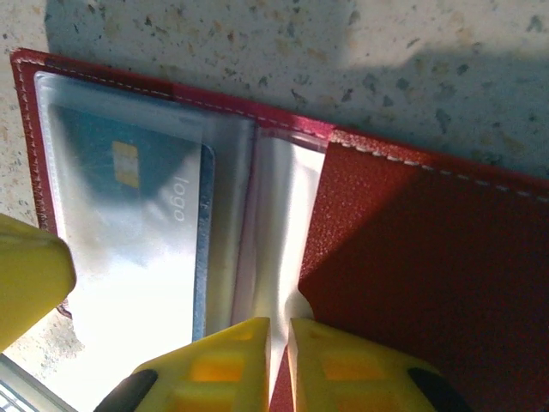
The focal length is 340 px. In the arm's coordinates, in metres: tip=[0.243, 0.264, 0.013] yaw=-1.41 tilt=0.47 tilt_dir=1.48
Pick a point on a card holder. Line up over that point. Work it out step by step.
Card holder: pixel (425, 261)
Where the gripper would land: (280, 334)
Gap right in the image ≈ 0.033 m
Gap up in the image ≈ 0.031 m
Image right, in the arm's axes = (cos(yaw), sin(yaw)) = (cos(-1.41), sin(-1.41)) = (0.160, -0.987)
Image up, in the arm's axes = (-sin(yaw), cos(yaw)) = (0.987, 0.160)
Move = gap right × image right + gap up × image up = 0.033 × (0.160, -0.987) + 0.031 × (0.987, 0.160) = (0.036, -0.028) m
Goal = tip + move = (0.243, 0.264) + (0.036, -0.028) = (0.279, 0.236) m
Distance to move = √(0.036² + (-0.028)²) = 0.046 m
Lined up before moving (within 0.02 m)? 0.046 ≥ 0.02, so no
